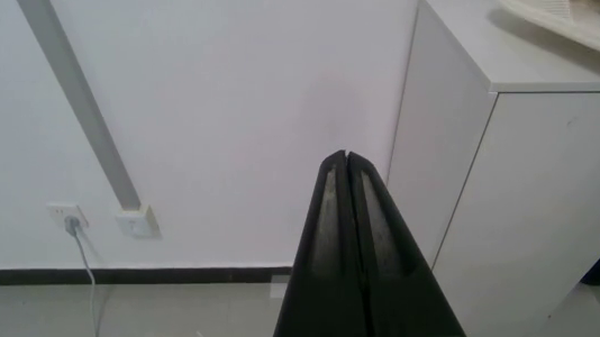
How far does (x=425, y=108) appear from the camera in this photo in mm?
466

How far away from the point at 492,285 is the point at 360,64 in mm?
368

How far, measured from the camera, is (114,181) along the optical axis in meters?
0.692

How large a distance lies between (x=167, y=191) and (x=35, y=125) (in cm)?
23.8

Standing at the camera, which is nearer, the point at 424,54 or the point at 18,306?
the point at 424,54

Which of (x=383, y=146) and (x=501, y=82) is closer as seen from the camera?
(x=501, y=82)

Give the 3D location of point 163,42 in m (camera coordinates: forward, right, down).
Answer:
(0.537, -0.193, -0.179)

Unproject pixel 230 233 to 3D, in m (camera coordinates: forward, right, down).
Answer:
(0.815, -0.152, 0.143)

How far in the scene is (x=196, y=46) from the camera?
1.770ft

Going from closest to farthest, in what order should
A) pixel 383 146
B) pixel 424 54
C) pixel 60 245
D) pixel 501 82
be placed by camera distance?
pixel 501 82 → pixel 424 54 → pixel 383 146 → pixel 60 245

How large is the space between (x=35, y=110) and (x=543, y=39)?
716 mm

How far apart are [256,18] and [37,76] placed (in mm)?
348

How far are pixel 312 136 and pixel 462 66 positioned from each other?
1.061ft

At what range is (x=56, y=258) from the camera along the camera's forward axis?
0.889 m

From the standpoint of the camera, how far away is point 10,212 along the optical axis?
2.566 feet

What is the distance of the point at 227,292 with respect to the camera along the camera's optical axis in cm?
90.9

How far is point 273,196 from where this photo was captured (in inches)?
28.98

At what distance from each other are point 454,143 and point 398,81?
22.5 cm

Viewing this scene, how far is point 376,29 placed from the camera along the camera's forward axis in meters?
0.519

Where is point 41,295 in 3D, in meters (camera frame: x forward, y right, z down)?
(0.924, -0.638, 0.315)

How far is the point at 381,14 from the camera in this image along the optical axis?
0.506m

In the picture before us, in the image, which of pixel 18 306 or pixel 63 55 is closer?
pixel 63 55

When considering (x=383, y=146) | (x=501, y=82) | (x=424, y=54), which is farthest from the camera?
(x=383, y=146)
